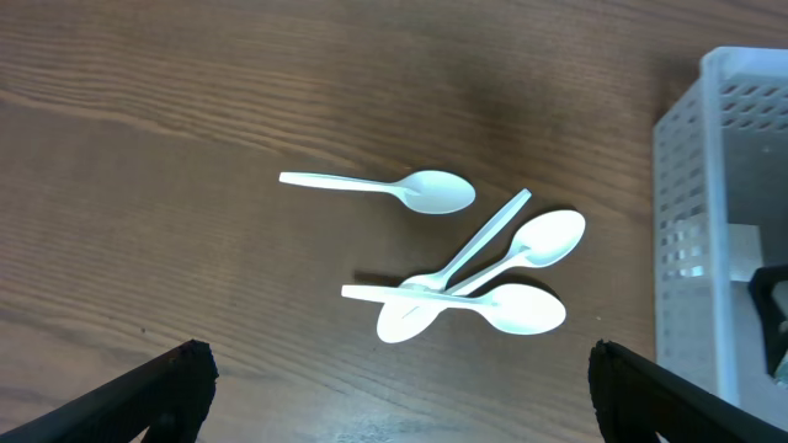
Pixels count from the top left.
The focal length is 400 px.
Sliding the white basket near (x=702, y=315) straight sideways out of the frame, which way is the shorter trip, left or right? right
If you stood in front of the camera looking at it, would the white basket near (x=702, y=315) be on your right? no
